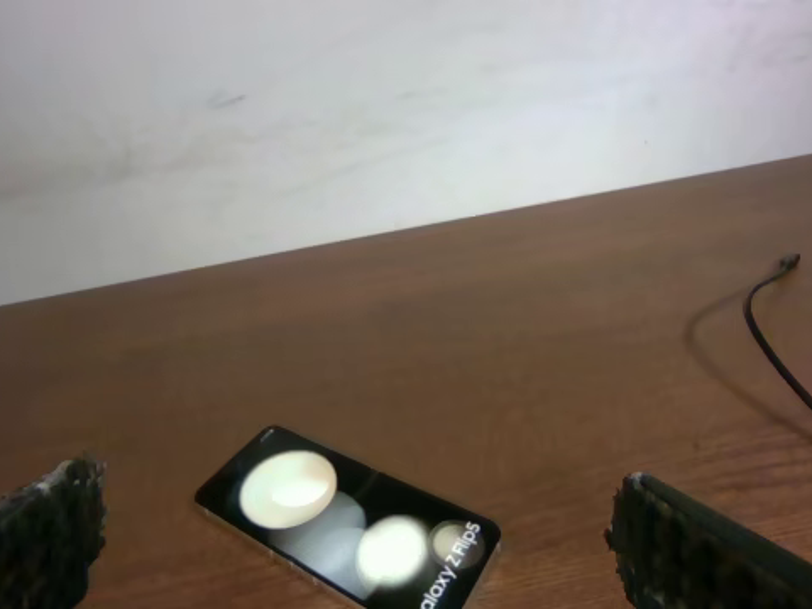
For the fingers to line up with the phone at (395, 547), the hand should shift 0.014 m to the right.
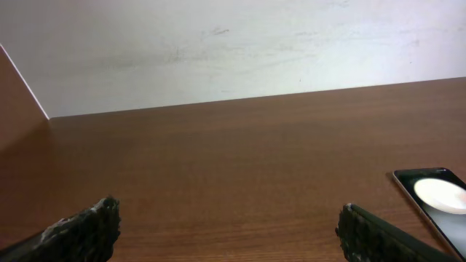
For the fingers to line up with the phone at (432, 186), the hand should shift 0.253 m to the right.
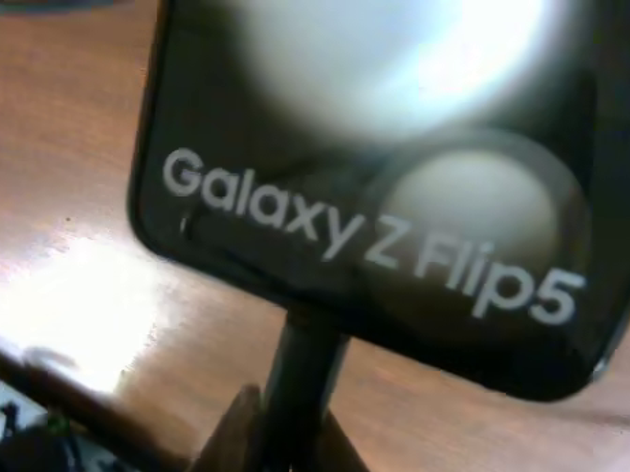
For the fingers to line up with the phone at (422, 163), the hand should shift 0.018 m to the right.
